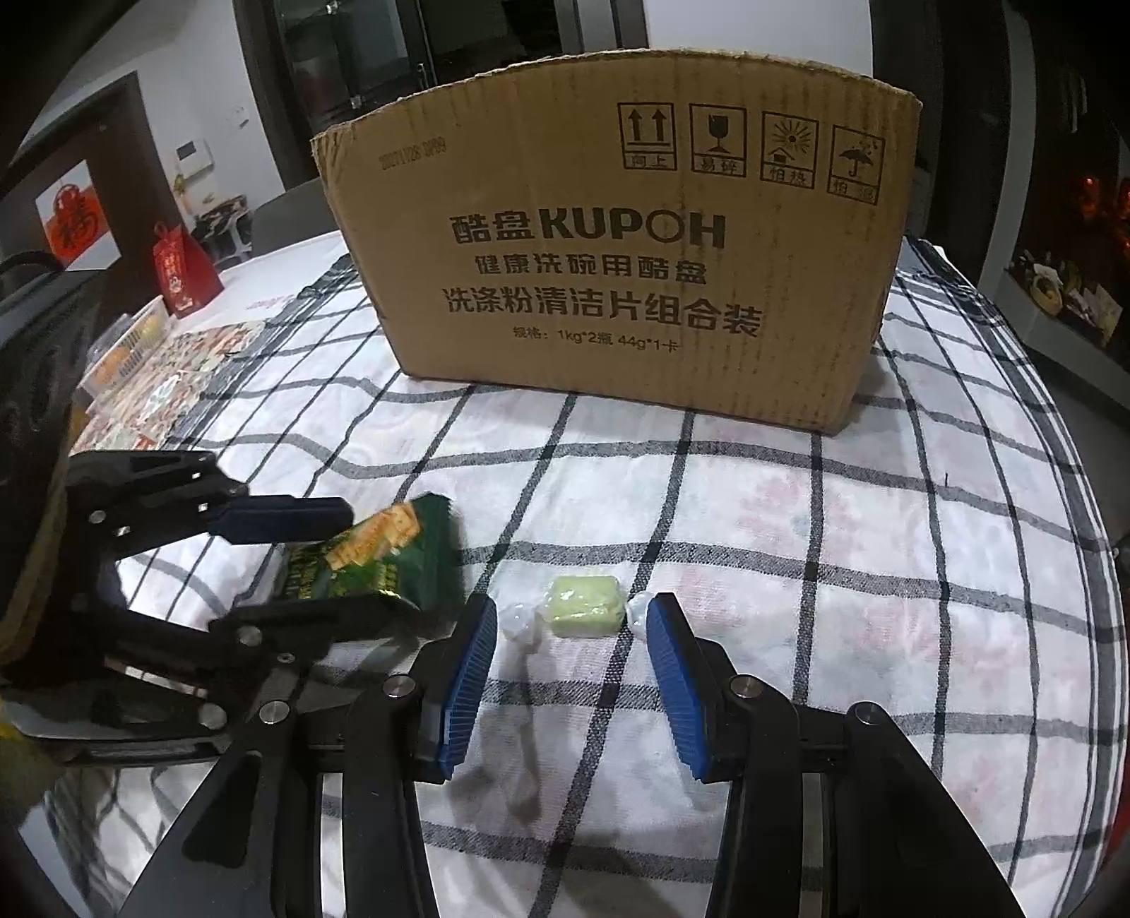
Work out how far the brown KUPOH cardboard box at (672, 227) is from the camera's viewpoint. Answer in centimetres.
12.3 cm
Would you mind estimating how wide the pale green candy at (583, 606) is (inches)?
1.0 in
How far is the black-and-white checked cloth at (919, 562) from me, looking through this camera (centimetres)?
12.9 cm
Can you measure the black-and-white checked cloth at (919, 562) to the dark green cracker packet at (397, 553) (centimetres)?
19.7 cm
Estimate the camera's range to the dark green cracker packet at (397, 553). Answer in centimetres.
13.9 cm
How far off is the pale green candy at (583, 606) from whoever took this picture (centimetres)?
13.5 cm
